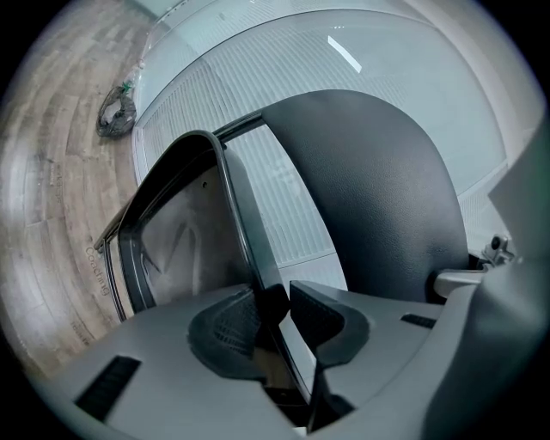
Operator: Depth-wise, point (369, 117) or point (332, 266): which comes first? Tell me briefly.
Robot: Looks like point (369, 117).
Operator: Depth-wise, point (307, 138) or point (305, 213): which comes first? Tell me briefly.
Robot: Looks like point (307, 138).
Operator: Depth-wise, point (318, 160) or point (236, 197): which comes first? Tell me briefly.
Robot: Looks like point (236, 197).
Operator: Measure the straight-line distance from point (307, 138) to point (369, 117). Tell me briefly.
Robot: approx 8.0 centimetres
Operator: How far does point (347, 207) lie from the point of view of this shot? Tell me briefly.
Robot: Somewhere near 11.5 centimetres.
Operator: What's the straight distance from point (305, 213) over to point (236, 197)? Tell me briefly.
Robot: 34.0 centimetres
